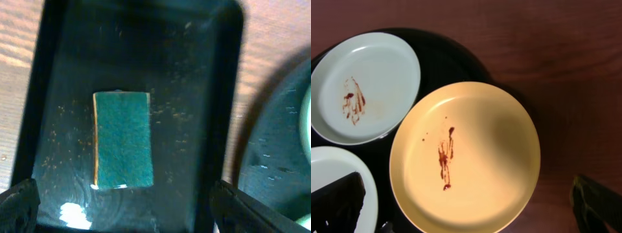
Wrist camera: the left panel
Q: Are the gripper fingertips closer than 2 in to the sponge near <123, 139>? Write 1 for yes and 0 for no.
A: 0
